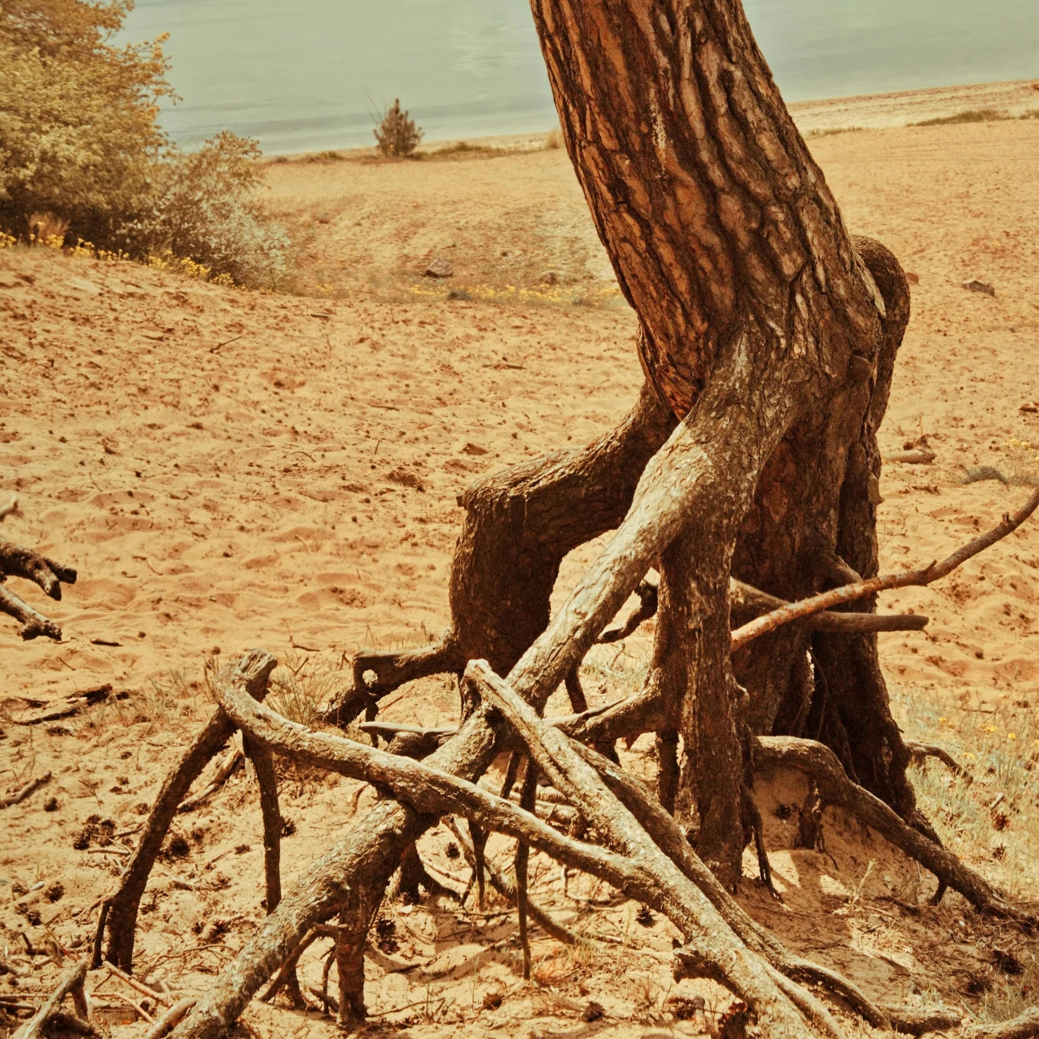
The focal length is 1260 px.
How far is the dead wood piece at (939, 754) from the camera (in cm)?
356.4
